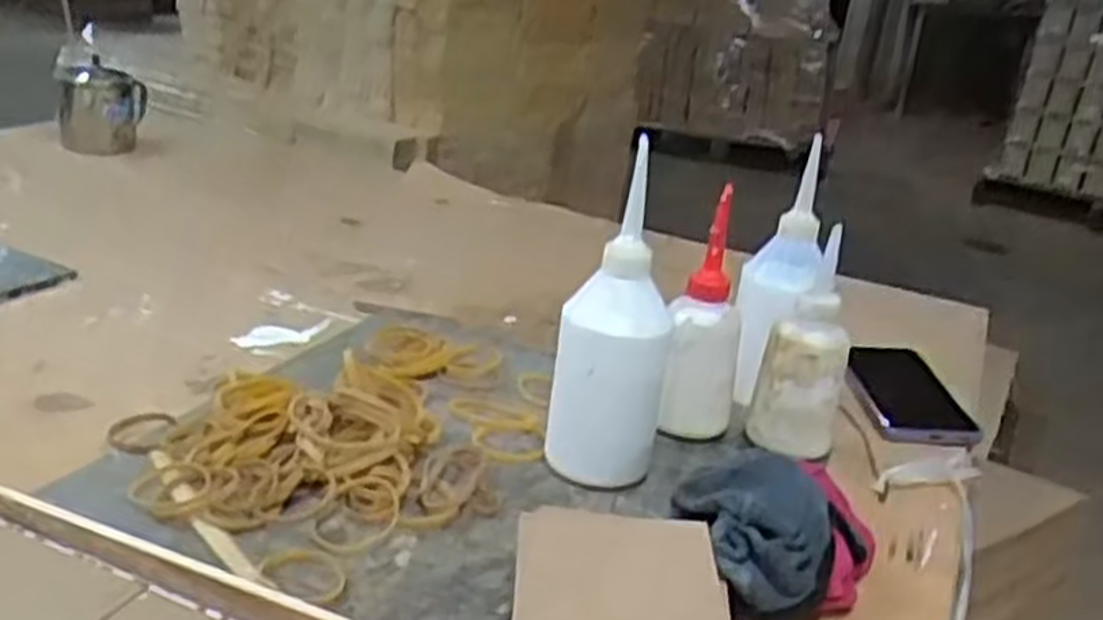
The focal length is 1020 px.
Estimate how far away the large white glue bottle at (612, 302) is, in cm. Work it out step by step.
Opposite edges: (645, 134), (590, 486)
Actual size across the line of sight ≈ 22.5 cm
Size in pixels = √((645 − 590)² + (486 − 134)²) = 356 px
Depth = focal length × actual size / size in pixels = 1020 × 22.5 / 356 = 64.5 cm
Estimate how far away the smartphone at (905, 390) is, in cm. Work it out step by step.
Opposite edges: (850, 349), (979, 442)
Actual size across the line of sight ≈ 13.1 cm
Size in pixels = √((979 − 850)² + (442 − 349)²) = 159 px
Depth = focal length × actual size / size in pixels = 1020 × 13.1 / 159 = 84.0 cm
